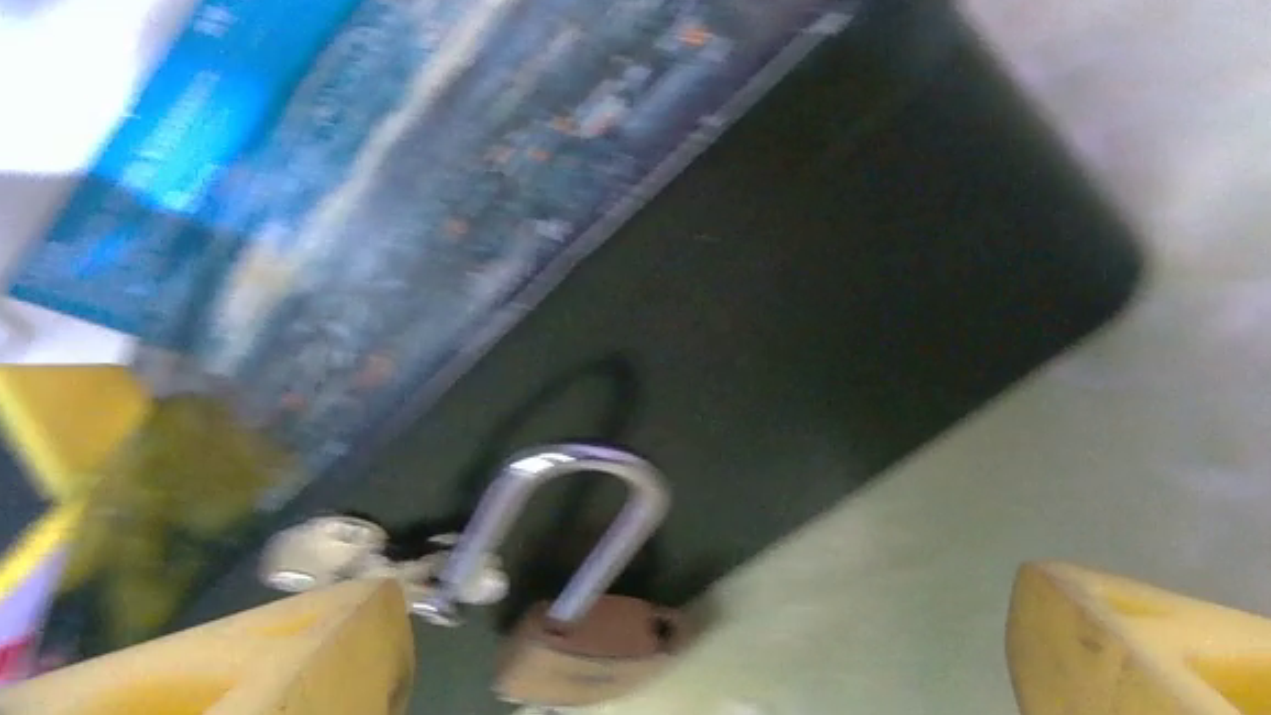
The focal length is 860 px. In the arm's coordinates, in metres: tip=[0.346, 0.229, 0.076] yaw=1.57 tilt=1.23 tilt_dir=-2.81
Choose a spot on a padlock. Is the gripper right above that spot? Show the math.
Padlock: pixel (586, 661)
Spot straight below the gripper: (994, 700)
Offset right in the picture ~ -0.060 m
Offset up in the picture ~ 0.012 m
Picture right, in the arm's axes = (cos(yaw), sin(yaw)) = (cos(1.57), sin(1.57)) = (0.001, 1.000)
Picture up, in the arm's axes = (-sin(yaw), cos(yaw)) = (-1.000, 0.001)
Move = offset right * picture right + offset up * picture up = -0.060 * (0.001, 1.000) + 0.012 * (-1.000, 0.001) = (-0.012, -0.060) m
Target = tip + move = (0.346, 0.229) + (-0.012, -0.060) = (0.334, 0.169) m
Length of the move = sqrt((-0.012)**2 + (-0.060)**2) = 0.061 m
Lined up (within 0.02 m)? 0.061 >= 0.02, so no
